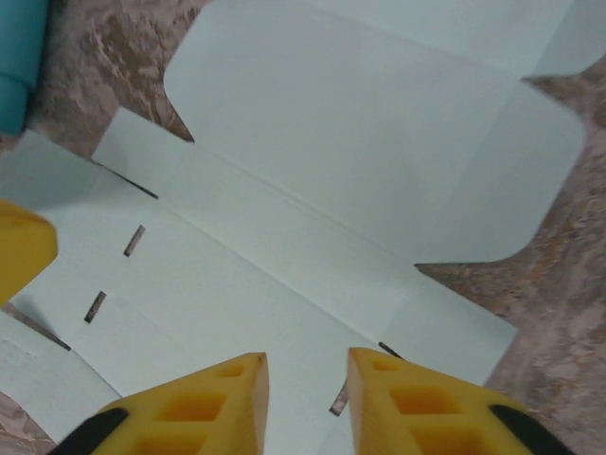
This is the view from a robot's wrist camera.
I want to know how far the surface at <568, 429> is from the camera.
14.4 cm
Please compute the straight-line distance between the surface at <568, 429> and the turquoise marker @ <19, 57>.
36.9 cm
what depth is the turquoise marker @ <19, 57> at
24.8 cm
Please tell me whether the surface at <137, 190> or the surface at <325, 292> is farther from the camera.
the surface at <137, 190>
